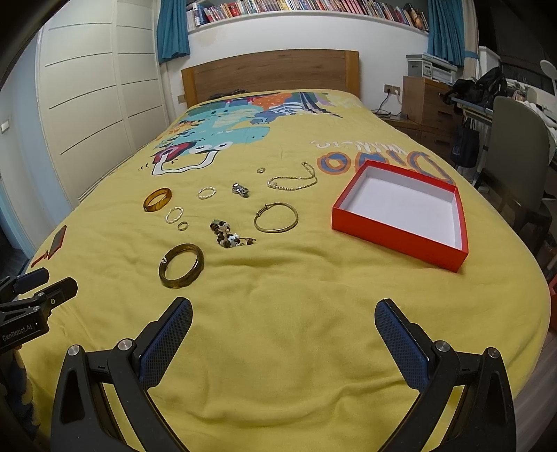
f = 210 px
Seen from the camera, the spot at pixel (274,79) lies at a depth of 144.8 cm.
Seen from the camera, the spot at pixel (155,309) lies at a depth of 22.8 cm.
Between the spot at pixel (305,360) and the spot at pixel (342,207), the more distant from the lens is the spot at pixel (342,207).
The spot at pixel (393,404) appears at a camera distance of 11.9 cm.
